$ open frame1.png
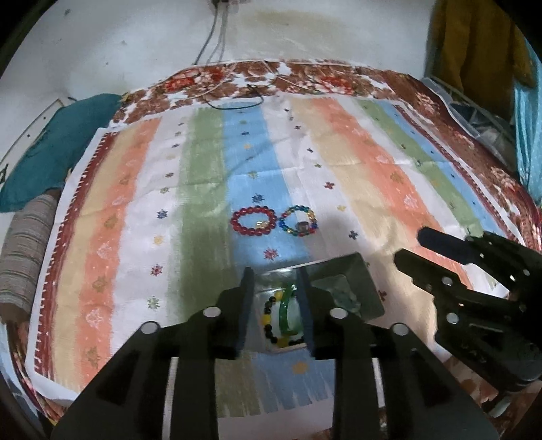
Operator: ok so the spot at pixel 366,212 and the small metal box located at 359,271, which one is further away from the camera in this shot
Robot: the spot at pixel 366,212
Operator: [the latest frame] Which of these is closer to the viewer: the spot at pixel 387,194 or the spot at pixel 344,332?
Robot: the spot at pixel 344,332
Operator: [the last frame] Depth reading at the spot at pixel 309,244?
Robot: 12.9 inches
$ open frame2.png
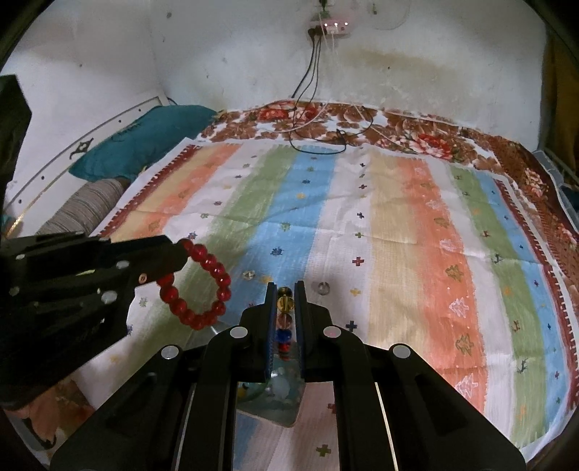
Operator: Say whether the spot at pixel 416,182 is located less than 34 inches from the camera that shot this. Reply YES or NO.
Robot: YES
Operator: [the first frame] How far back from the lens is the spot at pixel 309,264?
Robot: 9.6 inches
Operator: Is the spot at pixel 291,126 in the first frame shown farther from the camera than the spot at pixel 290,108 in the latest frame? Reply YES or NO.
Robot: NO
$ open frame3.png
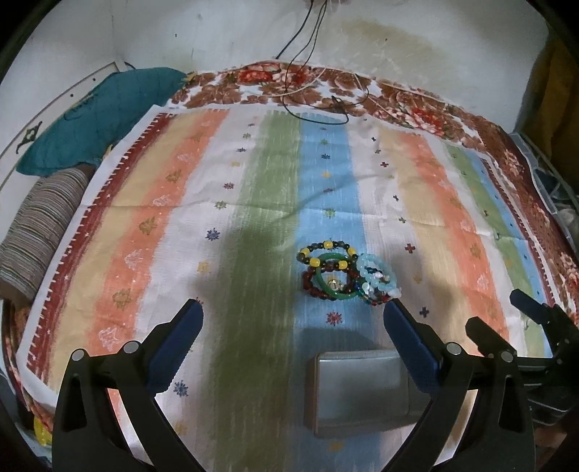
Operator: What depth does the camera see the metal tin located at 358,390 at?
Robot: 8.7 inches
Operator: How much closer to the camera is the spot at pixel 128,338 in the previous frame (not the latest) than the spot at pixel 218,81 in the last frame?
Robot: 15.8 inches
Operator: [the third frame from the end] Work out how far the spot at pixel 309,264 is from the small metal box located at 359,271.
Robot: 2.8 inches
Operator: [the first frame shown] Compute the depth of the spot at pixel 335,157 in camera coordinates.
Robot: 17.8 inches
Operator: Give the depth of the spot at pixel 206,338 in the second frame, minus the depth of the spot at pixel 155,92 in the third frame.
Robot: -10.7 inches
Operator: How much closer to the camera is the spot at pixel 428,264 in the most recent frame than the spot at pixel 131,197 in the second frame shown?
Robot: 9.9 inches
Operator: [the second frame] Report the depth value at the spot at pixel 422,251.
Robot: 14.0 inches
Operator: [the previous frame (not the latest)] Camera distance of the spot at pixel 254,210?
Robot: 18.8 inches
